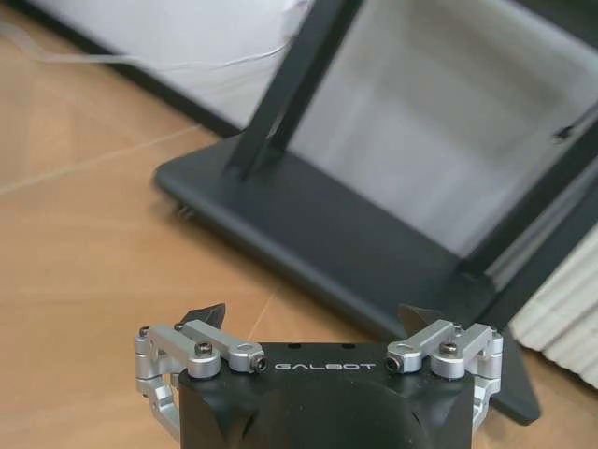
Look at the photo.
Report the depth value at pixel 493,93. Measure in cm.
79.0 cm
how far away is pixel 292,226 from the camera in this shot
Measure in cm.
63.2 cm
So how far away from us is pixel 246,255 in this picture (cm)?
64.7 cm
